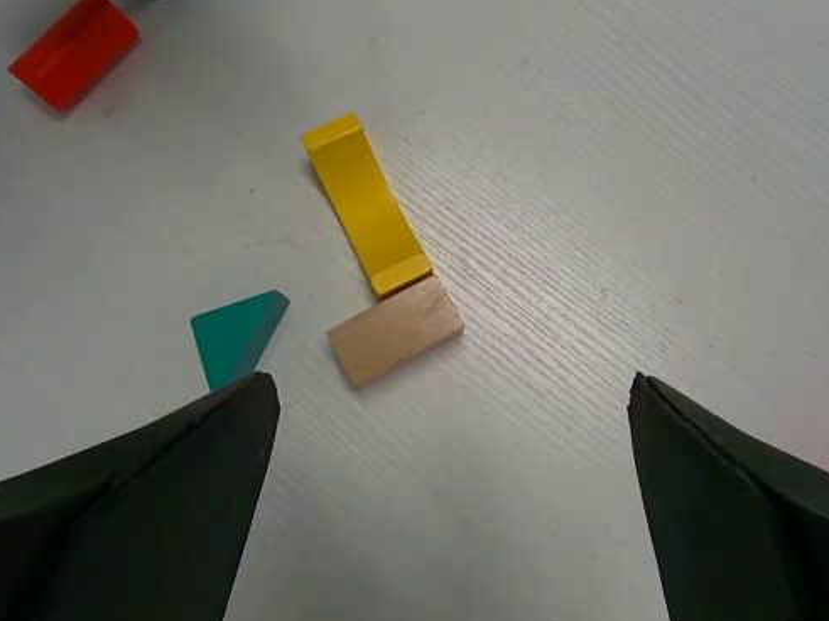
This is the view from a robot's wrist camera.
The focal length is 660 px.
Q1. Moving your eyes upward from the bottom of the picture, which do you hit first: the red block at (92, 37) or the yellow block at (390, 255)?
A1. the yellow block

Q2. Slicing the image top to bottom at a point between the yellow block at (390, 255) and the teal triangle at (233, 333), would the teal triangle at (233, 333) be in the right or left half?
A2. left

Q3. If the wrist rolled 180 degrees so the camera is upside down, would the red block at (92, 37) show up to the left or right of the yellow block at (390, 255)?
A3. right

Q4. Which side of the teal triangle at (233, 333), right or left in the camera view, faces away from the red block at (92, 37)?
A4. right

